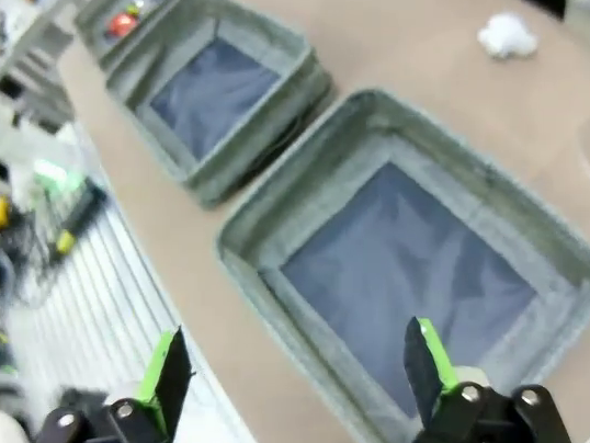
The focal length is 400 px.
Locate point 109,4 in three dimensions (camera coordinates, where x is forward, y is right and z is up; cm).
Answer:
(75.6, -41.6, 49.7)

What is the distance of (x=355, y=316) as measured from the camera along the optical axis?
366 mm

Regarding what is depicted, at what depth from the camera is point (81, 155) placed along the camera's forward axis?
857 mm

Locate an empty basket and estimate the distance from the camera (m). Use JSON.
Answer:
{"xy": [363, 121], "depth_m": 0.387}

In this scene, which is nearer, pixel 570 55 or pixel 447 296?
pixel 447 296

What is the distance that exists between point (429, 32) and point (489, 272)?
311 millimetres

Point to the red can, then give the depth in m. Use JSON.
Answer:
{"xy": [123, 22], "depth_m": 0.666}

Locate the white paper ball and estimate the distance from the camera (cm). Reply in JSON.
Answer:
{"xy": [506, 35], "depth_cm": 38.0}

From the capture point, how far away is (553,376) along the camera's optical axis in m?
0.285

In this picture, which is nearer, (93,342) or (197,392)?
(197,392)

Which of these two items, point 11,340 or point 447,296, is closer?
point 447,296

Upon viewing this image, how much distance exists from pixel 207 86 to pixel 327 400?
18.00 inches

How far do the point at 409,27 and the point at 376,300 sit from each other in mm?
349

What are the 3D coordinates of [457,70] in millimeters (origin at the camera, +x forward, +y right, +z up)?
(423, 191, 176)

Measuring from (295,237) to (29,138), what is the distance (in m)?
0.697

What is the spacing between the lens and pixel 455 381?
0.098 metres

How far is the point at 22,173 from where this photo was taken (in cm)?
76.7

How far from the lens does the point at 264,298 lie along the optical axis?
351 millimetres

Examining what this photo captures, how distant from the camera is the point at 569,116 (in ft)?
1.162

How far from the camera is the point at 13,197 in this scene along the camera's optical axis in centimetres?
81.1
